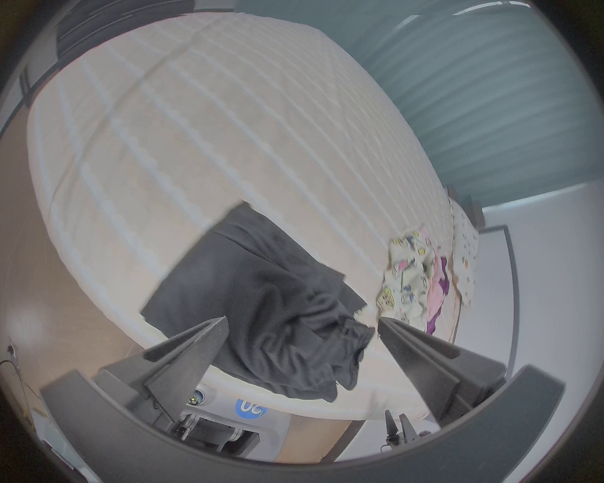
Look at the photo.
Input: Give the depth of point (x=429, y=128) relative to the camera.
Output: 0.934 meters
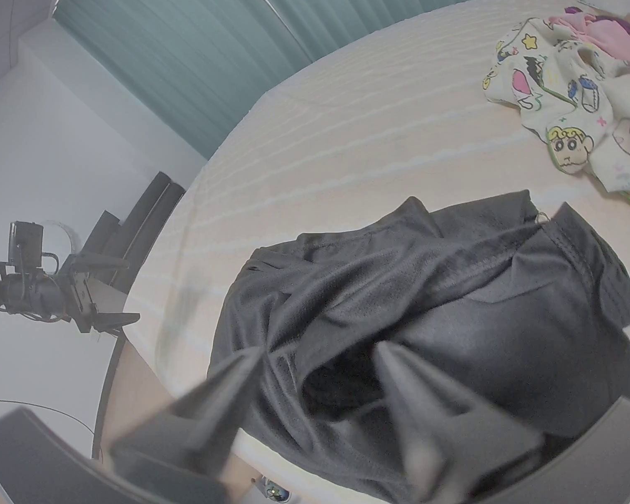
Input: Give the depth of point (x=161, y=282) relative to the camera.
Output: 0.456 meters
